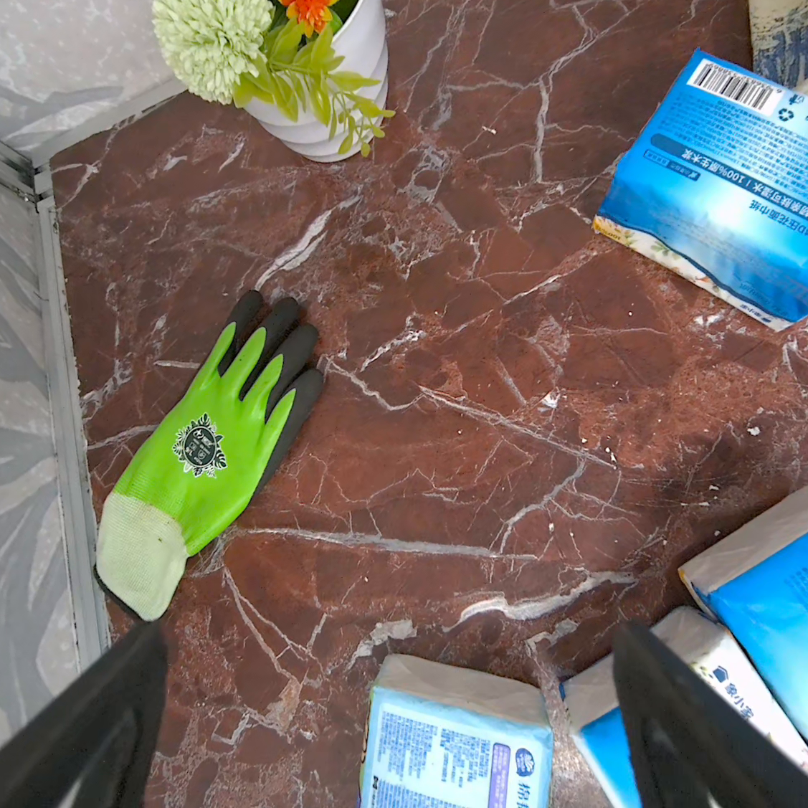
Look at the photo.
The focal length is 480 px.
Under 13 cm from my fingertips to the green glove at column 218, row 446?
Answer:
no
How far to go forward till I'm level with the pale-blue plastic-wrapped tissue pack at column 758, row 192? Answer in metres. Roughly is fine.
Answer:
0.21 m
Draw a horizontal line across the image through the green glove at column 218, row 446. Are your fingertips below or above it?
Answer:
below
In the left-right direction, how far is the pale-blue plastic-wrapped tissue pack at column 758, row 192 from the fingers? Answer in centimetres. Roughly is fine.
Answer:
20 cm right
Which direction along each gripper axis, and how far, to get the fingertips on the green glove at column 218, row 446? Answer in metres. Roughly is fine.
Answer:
0.13 m left, 0.12 m down, 0.24 m forward
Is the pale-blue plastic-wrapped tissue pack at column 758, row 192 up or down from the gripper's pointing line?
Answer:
up
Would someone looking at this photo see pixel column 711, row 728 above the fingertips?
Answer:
no
